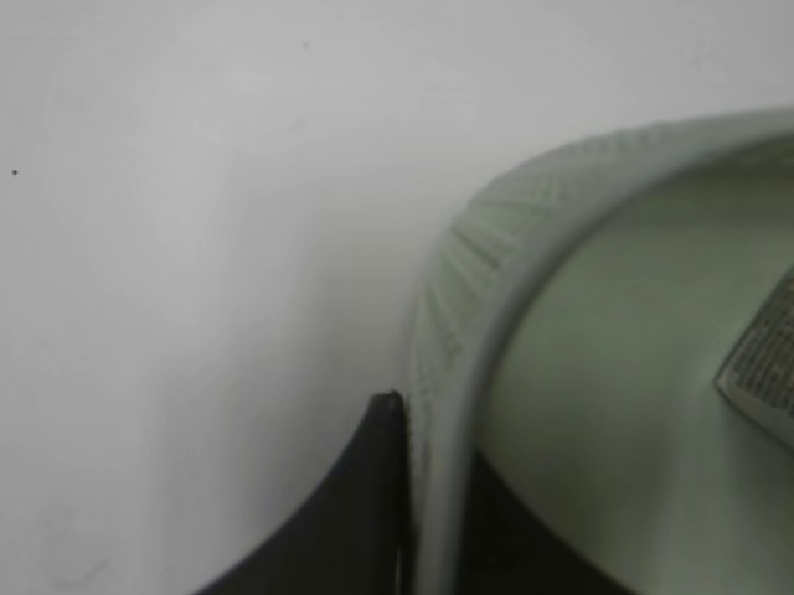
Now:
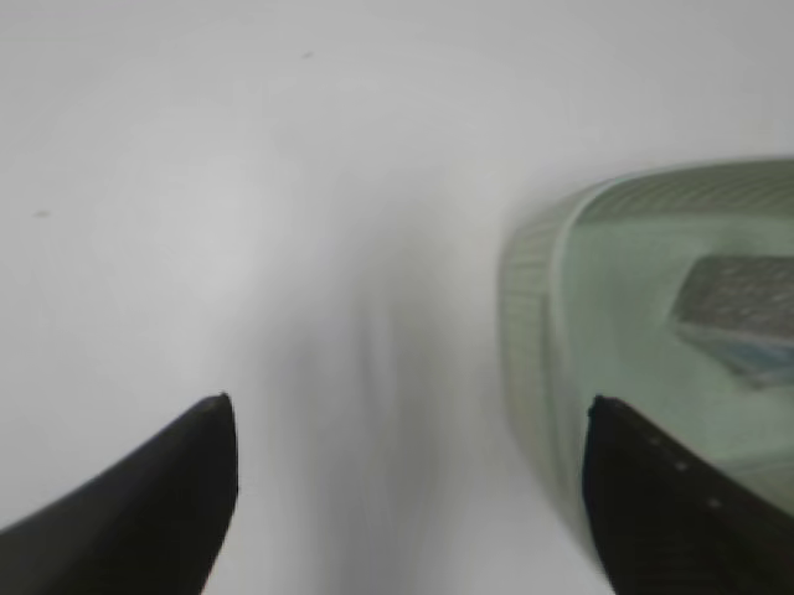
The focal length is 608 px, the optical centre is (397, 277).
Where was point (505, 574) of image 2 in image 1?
[494, 37]
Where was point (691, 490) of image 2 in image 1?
on the gripper
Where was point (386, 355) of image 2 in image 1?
out of view
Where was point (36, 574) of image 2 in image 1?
on the gripper
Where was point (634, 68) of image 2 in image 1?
out of view
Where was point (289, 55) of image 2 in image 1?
out of view
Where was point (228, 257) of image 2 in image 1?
out of view
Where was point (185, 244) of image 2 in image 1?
out of view
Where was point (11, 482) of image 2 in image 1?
out of view
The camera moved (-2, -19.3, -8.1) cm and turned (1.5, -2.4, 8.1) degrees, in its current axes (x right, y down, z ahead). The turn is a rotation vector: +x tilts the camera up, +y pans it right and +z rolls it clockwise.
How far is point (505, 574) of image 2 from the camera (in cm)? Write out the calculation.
Same point in image 1: (494, 37)
Lens distortion: small
Corrected for the turn = (494, 37) rotated by (-1.5, 2.4, -8.1) degrees = (485, 41)
Parallax in y = 41 - 574 = -533 px
Pixels from centre = 41 - 277 = -236 px
Depth = (focal length * move down - pixels from centre * move ahead) / parallax = (608 * (-19.3) - (-236) * (-8.1)) / (-533) = (-11734.4 - 1911.6) / (-533) = -13646 / (-533) = 25.6 cm
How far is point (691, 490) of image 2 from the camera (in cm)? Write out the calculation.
Same point in image 1: it moves with the camera, so can't triangulate
Estimated depth ≈ 8.4 cm
